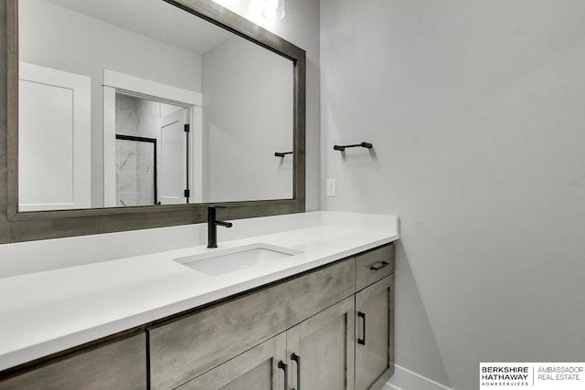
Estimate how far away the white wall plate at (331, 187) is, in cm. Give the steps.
Edge pixels: (331, 178), (331, 197)
True size ≈ 12.1 cm
Size in the image = 197 − 178 = 19 px
Focal length ≈ 300 px
Distance = focal length × true size ÷ size in the image = 300 × 12.1 ÷ 19 = 191.1 cm
